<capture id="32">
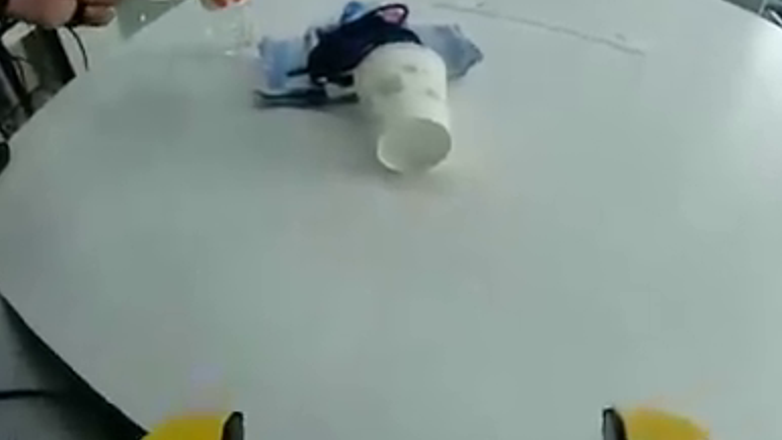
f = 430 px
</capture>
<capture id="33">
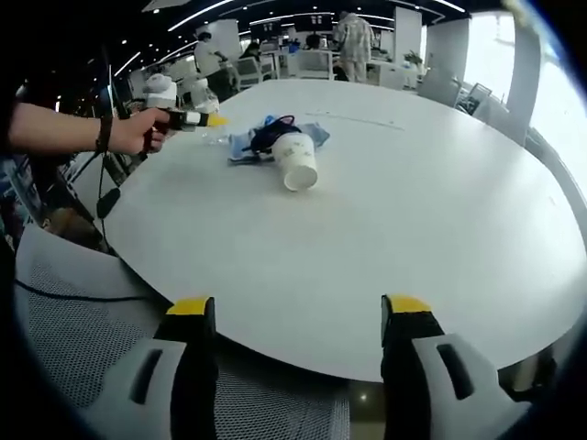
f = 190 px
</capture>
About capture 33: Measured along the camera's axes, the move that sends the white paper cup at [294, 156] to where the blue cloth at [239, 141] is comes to 5 in to the left, 3 in up and 5 in forward.
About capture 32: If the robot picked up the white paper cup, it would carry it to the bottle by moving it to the left in the frame.
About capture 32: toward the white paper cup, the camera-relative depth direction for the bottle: closer
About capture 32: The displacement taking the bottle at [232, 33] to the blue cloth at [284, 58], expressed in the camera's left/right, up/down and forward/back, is 4 in to the right, 3 in down and 2 in back.
